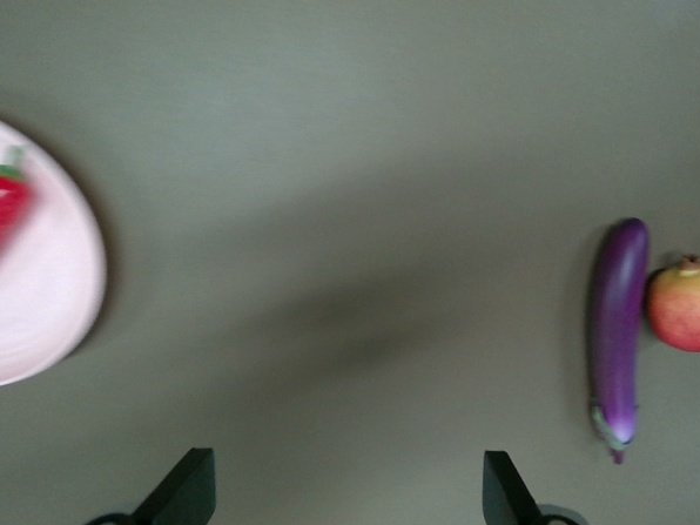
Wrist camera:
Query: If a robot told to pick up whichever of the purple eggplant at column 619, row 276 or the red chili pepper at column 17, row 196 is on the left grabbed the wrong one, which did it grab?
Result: the purple eggplant
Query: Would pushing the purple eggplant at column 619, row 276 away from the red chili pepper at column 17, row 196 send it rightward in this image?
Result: yes
